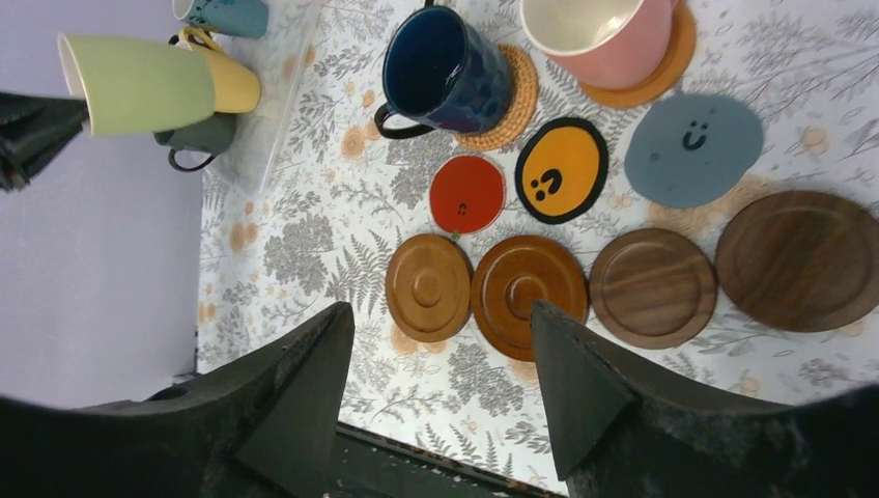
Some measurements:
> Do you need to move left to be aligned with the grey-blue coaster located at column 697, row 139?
No
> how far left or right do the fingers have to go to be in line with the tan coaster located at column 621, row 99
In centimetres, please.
Estimate: 13.9 centimetres to the right.
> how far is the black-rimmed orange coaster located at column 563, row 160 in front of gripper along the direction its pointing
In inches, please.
Something like 8.8 inches.
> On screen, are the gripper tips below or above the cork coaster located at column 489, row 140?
In the picture, the gripper tips are below the cork coaster located at column 489, row 140.
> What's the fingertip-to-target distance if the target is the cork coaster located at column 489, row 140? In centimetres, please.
That's about 30.1 centimetres.
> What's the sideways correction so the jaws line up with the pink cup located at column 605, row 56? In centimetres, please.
About 9.9 centimetres to the right.
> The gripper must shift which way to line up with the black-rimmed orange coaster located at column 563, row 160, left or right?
Looks like right.
